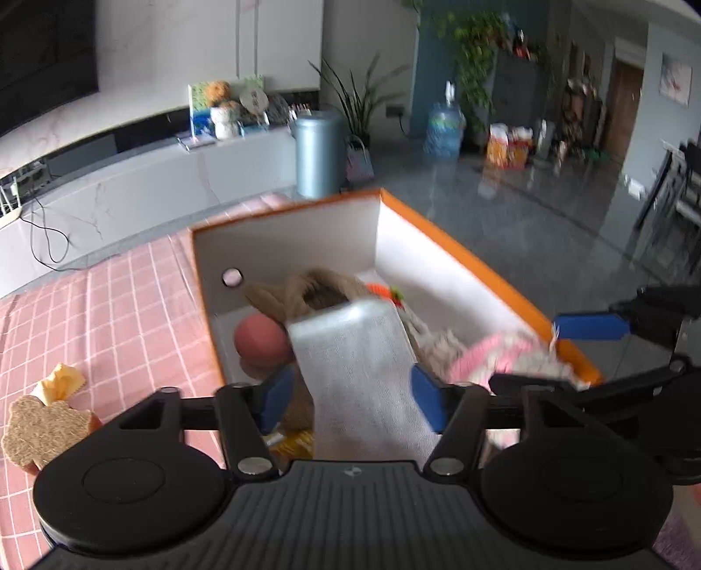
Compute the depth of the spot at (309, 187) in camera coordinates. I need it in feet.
4.9 ft.
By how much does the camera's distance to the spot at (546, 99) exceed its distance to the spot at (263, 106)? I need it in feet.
3.3 ft.
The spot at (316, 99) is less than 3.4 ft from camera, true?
Nope.
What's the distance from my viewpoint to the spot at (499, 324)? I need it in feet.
0.8 ft.
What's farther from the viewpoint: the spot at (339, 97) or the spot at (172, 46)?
The spot at (339, 97).
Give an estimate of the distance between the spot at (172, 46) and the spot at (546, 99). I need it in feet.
10.6 ft.
